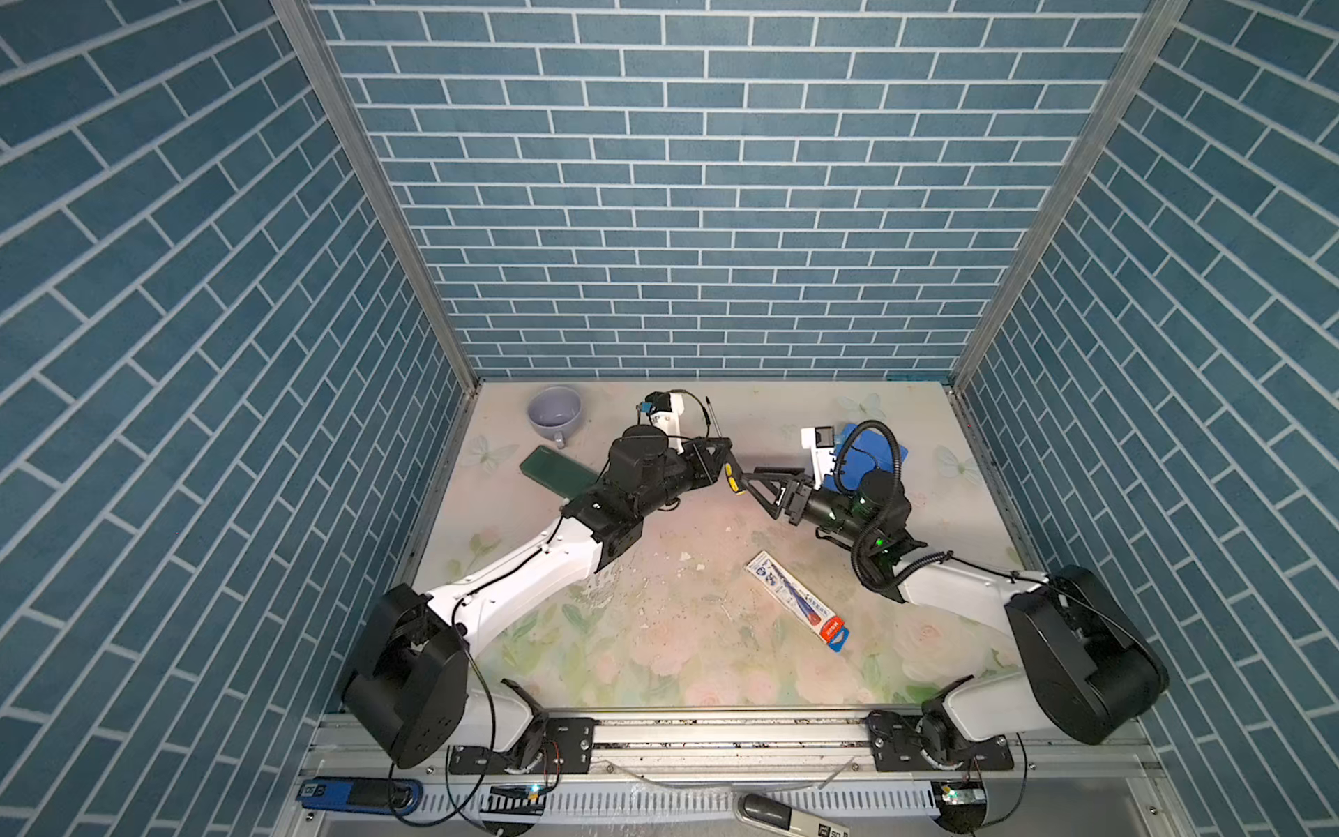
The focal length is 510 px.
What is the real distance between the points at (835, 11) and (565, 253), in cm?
58.6
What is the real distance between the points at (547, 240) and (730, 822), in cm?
99.7
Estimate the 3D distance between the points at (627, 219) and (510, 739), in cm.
83.8
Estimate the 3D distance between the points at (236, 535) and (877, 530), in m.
0.797
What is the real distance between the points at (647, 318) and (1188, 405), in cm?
91.3
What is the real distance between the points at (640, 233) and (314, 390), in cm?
59.4
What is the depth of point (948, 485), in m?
1.056
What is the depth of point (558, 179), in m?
0.899
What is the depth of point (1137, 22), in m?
0.732
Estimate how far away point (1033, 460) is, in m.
1.005
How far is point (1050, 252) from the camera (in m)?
0.963
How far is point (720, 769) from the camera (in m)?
0.747
